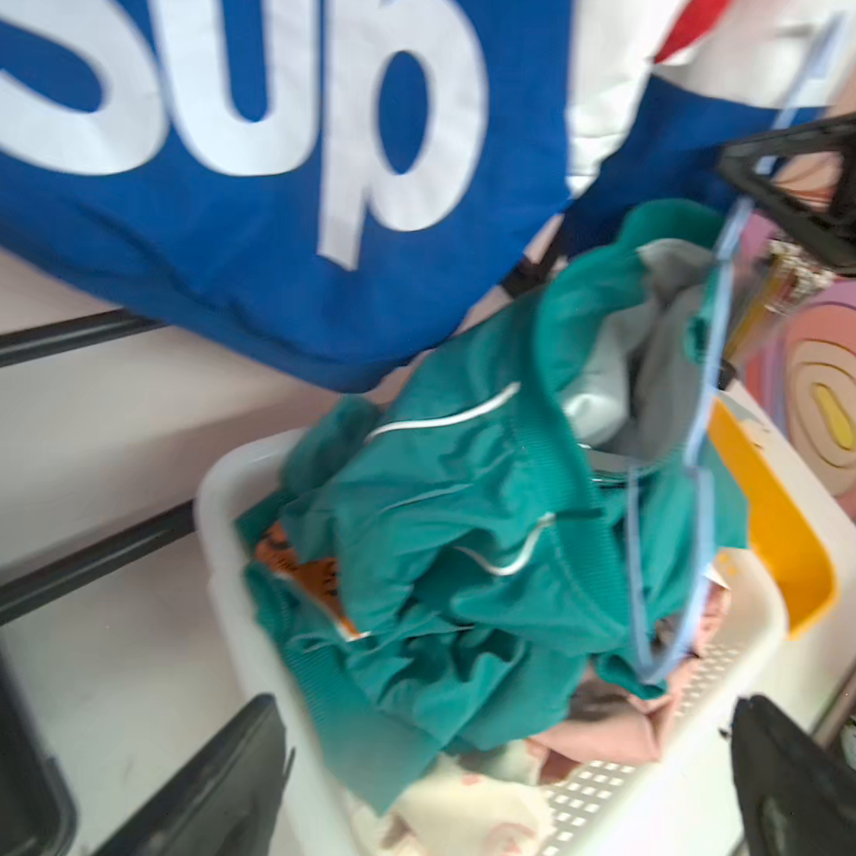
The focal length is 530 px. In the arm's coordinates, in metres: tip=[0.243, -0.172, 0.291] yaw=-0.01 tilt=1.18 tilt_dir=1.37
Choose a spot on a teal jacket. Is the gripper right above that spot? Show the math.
Teal jacket: pixel (465, 514)
Going straight down, the gripper lands at: (331, 807)
Error right in the image ≈ 0.023 m
Error up in the image ≈ 0.091 m
Image right, in the arm's axes = (cos(yaw), sin(yaw)) = (cos(-0.01), sin(-0.01)) = (1.000, -0.010)
Image up, in the arm's axes = (-sin(yaw), cos(yaw)) = (0.010, 1.000)
Move = error right × image right + error up × image up = 0.023 × (1.000, -0.010) + 0.091 × (0.010, 1.000) = (0.024, 0.091) m
Goal = tip + move = (0.243, -0.172) + (0.024, 0.091) = (0.267, -0.081) m
Length of the move = √(0.024² + 0.091²) = 0.094 m
Lined up (within 0.02 m)? 0.094 ≥ 0.02, so no
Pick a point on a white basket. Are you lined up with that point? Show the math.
White basket: pixel (621, 807)
Going straight down, the gripper lands at: (331, 807)
Error right in the image ≈ 0.147 m
Error up in the image ≈ 0.003 m
Image right, in the arm's axes = (cos(yaw), sin(yaw)) = (cos(-0.01), sin(-0.01)) = (1.000, -0.010)
Image up, in the arm's axes = (-sin(yaw), cos(yaw)) = (0.010, 1.000)
Move = error right × image right + error up × image up = 0.147 × (1.000, -0.010) + 0.003 × (0.010, 1.000) = (0.147, 0.002) m
Goal = tip + move = (0.243, -0.172) + (0.147, 0.002) = (0.390, -0.170) m
Length of the move = √(0.147² + 0.002²) = 0.147 m
Lined up (within 0.02 m)? 0.147 ≥ 0.02, so no
